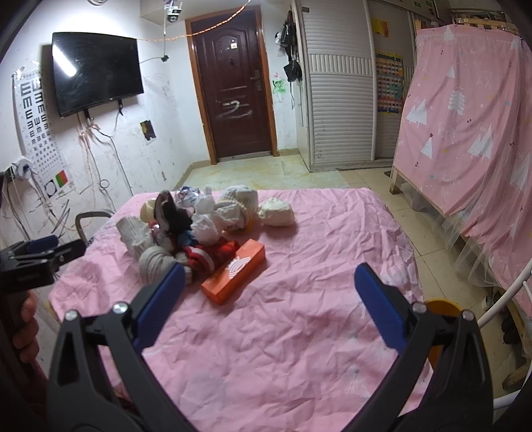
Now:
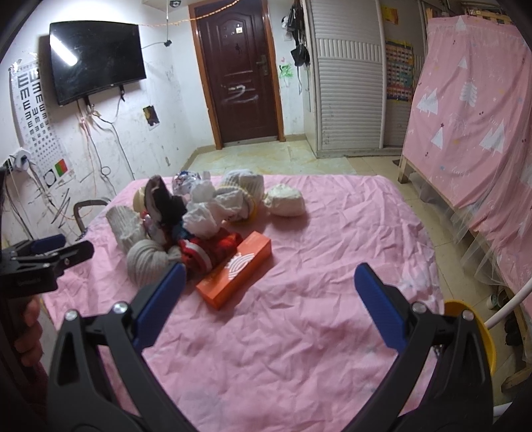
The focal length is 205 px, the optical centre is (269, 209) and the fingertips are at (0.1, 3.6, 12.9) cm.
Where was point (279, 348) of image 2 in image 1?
[273, 335]
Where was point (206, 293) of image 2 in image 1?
[210, 290]
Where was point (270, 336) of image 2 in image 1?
[265, 325]
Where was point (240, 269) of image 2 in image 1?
[239, 270]
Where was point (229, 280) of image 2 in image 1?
[230, 279]
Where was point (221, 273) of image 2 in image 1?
[223, 273]
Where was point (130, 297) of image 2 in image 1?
[132, 297]
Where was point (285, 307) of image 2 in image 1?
[277, 300]
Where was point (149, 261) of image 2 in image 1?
[160, 264]
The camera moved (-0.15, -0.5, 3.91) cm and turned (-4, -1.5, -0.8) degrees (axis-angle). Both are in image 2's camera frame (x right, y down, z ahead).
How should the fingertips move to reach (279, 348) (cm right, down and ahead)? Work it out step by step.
Match in image 1: (273, 335)
Lens distortion: too large to triangulate
Estimated depth ≈ 14.0 cm
Right of the camera ≈ 0.9 cm
Down from the camera ≈ 11.4 cm
Offset = (right, down, depth) − fingertips = (0.9, 11.4, 14.0) − (0.1, 3.6, 12.9) = (0.8, 7.8, 1.1) cm
Is that point where the fingertips would close? no
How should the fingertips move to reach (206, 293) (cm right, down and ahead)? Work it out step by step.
Match in image 1: (210, 290)
Lens distortion: small
With the camera's turn undone = (210, 290) rotated by (4, 1.5, 0.8) degrees = (216, 273)
Disparity in y = 273 − 293 = -20 px
Pixels from centre = 273 − 209 = 64 px
Depth = (focal length × move down − pixels from centre × move ahead) / disparity = (205 × (-0.5) − 64 × 3.91) / (-20) = (-102.5 − 250.24) / (-20) = -352.74 / (-20) = 17.6 cm
Right of the camera ≈ -6.0 cm
Down from the camera ≈ 7.9 cm
Offset = (right, down, depth) − fingertips = (-6.0, 7.9, 17.6) − (0.1, 3.6, 12.9) = (-6.1, 4.3, 4.7) cm
Is that point where the fingertips would close? no
